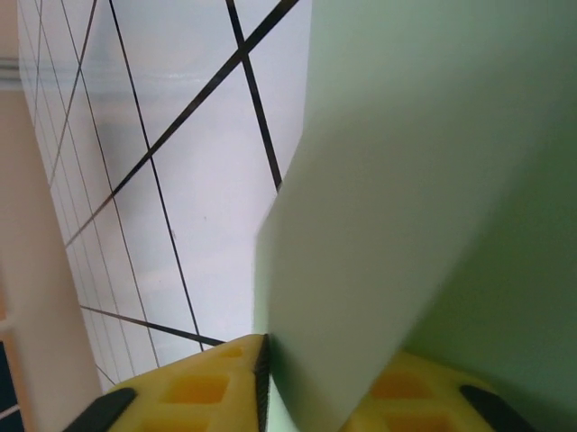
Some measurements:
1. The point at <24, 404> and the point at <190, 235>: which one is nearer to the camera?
the point at <190, 235>
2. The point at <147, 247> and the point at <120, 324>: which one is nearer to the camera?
the point at <147, 247>
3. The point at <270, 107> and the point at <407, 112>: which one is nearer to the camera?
the point at <407, 112>
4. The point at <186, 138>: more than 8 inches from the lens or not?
no
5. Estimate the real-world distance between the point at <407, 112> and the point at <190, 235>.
approximately 4.8 inches
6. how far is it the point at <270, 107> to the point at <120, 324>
approximately 12.6 inches
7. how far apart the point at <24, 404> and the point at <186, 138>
approximately 25.6 inches
